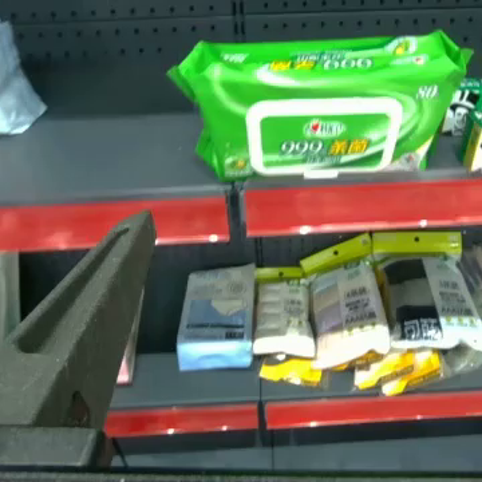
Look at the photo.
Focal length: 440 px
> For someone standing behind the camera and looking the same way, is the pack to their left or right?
right
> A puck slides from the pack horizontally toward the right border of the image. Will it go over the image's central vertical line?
no
